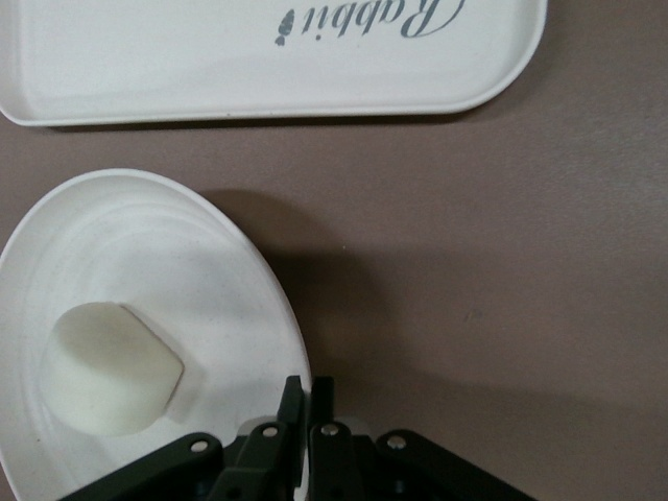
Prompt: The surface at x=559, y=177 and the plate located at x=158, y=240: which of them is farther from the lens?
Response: the plate located at x=158, y=240

